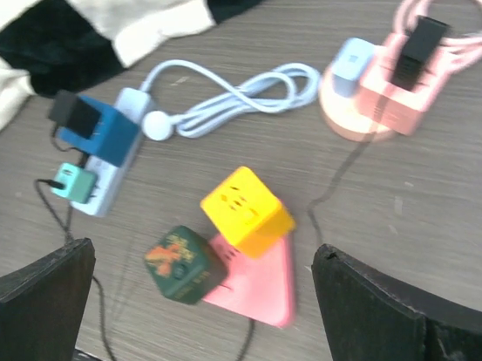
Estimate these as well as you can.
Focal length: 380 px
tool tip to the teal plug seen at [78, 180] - 34.0 cm
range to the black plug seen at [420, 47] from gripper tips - 25.4 cm
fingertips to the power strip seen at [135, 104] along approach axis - 33.4 cm
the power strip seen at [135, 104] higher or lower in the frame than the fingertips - higher
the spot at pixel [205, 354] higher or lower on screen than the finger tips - lower
